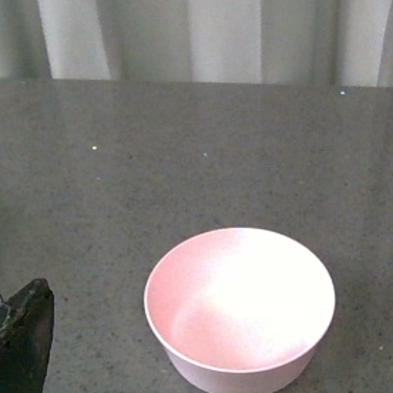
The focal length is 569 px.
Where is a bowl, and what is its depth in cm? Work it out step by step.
Position in the image: (238, 311)
Edge pixels: (191, 382), (279, 234)
Size in the image = sqrt((279 - 191)^2 + (382 - 234)^2) = 172 px
Actual size ≈ 11.8 cm
Distance from the camera = focal length * actual size / size in the image = 569 * 11.8 / 172 = 39.0 cm
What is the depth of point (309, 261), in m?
0.39
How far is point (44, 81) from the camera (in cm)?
73.2
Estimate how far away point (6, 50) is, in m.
0.75
